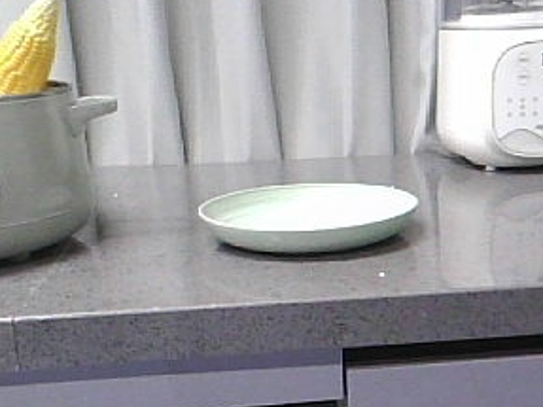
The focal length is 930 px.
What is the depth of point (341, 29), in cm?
121.6
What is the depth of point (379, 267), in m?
0.743
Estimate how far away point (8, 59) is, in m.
0.825
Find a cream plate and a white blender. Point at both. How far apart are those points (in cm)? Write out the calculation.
Cream plate: pixel (262, 214), depth ≈ 89.8 cm
White blender: pixel (526, 29), depth ≈ 106.3 cm
Difference across the image ≈ 35.8 cm
Depth difference = 106.3 − 89.8 = 16.5 cm
Straight-line distance = √(difference across the image² + depth difference²) = √(35.8² + 16.5²) = 39.4 cm
